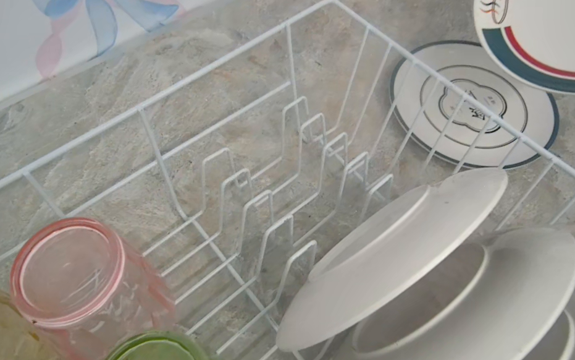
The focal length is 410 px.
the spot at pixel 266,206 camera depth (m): 0.40
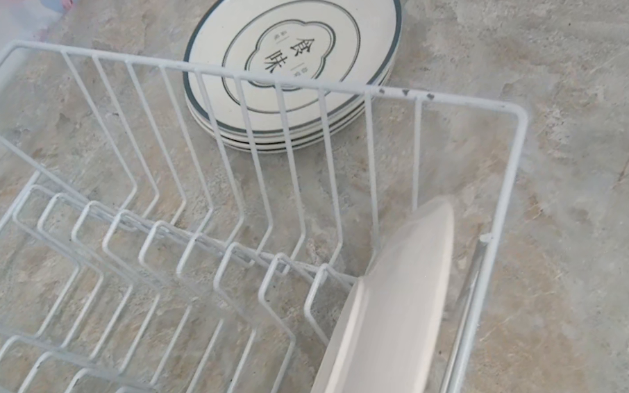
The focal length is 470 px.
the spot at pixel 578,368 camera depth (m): 0.24
